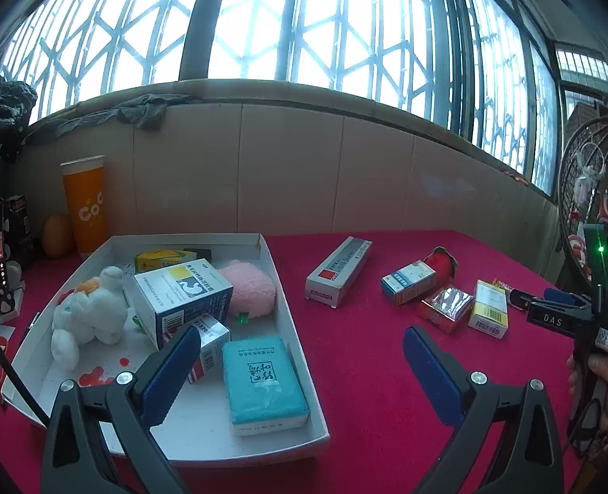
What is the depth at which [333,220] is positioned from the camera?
0.505 meters

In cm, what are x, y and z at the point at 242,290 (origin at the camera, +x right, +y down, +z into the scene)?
(-5.8, 4.1, 22.2)

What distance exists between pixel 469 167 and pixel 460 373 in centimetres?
75.4

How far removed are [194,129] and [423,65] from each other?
867 mm

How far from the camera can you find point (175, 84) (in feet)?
1.046

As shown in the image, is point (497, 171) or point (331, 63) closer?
point (331, 63)

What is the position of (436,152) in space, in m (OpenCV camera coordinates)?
(0.342, -0.247, 0.529)

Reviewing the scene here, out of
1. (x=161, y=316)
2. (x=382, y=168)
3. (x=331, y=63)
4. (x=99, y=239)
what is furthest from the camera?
(x=331, y=63)

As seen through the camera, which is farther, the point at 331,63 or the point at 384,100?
the point at 384,100

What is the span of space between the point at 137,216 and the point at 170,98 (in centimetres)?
22.0

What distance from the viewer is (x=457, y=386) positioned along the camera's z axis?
59mm

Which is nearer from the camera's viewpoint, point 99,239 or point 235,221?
point 99,239

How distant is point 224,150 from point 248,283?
26.8 centimetres

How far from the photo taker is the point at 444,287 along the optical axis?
29.2cm

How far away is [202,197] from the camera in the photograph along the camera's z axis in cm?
40.0

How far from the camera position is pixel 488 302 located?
0.260 meters

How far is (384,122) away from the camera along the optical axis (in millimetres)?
498

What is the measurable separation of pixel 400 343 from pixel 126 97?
56.6cm

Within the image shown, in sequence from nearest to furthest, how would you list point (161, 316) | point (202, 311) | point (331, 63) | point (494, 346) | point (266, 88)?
point (161, 316) → point (202, 311) → point (494, 346) → point (266, 88) → point (331, 63)

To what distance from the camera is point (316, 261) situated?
0.385m

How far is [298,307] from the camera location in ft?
0.894

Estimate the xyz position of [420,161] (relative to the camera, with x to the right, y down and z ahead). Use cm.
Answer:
(28.7, -21.3, 52.4)

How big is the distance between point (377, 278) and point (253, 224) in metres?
0.246
